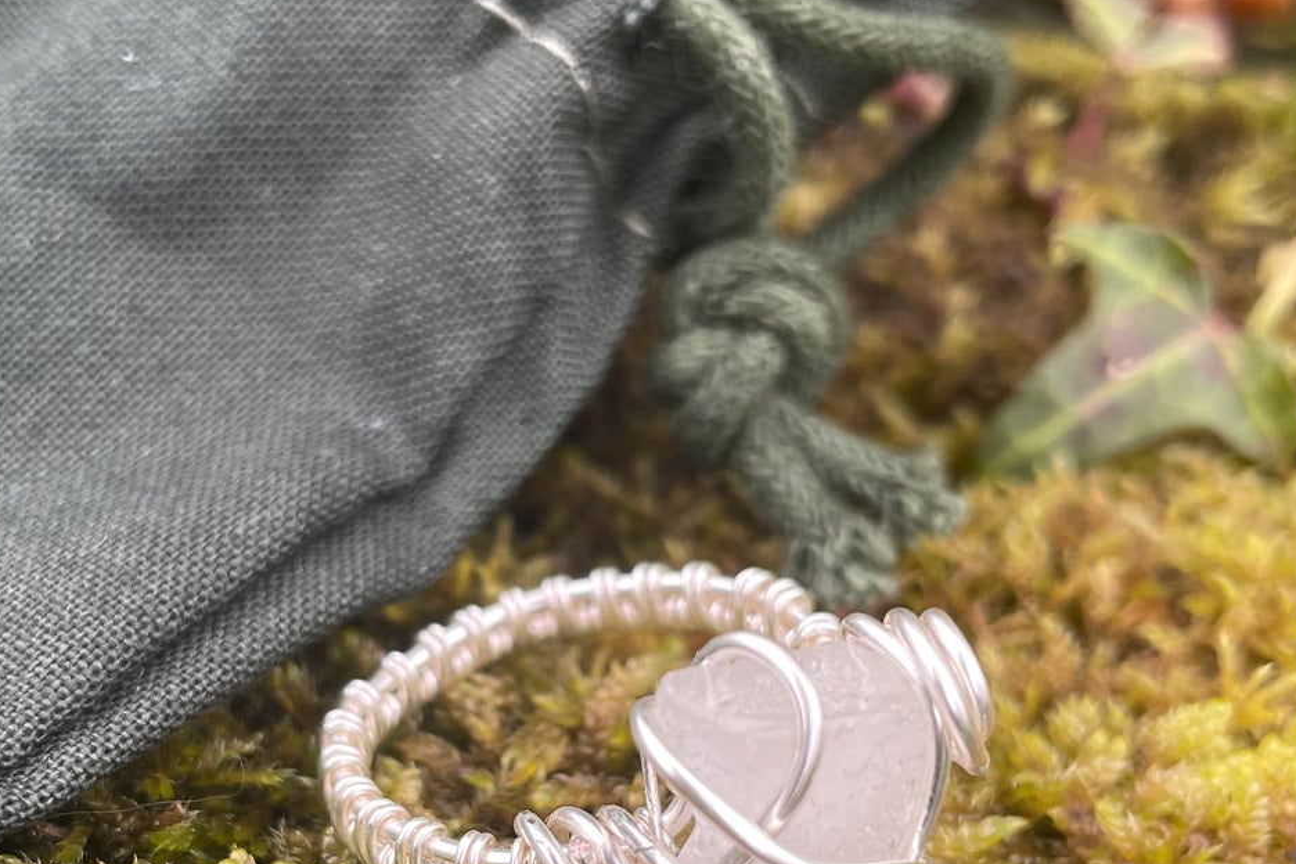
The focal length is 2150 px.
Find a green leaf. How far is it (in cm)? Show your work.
Position in the image: (1144, 370)
Opposite edges: (989, 420), (1264, 342)
Apparent size = √((1264 − 989)² + (420 − 342)²) = 286 px
Physical size ≈ 1.6 cm
Distance from the camera = focal length × physical size / apparent size = 2150 × 1.6 / 286 = 12.0 cm
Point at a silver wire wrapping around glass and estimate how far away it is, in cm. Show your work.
Position in the image: (712, 802)
Opposite edges: (323, 748), (931, 828)
Apparent size = √((931 − 323)² + (828 − 748)²) = 613 px
Physical size ≈ 2.6 cm
Distance from the camera = focal length × physical size / apparent size = 2150 × 2.6 / 613 = 9.1 cm
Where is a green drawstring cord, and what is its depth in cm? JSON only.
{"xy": [798, 287], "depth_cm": 10.7}
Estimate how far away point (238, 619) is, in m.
0.096
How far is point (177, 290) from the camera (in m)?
0.099
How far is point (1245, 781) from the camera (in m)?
0.103
